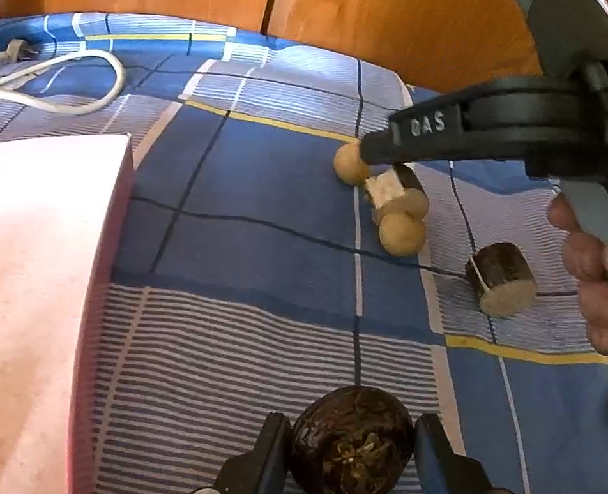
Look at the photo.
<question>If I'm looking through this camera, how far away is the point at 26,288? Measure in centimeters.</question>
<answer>13.7 cm</answer>
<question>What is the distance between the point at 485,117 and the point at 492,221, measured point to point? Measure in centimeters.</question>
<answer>18.3 cm</answer>
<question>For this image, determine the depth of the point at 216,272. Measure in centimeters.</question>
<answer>17.2 cm</answer>
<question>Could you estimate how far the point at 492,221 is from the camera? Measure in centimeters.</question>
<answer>25.9 cm</answer>
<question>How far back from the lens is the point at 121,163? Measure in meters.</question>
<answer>0.158 m</answer>
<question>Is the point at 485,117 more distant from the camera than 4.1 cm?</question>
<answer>Yep</answer>
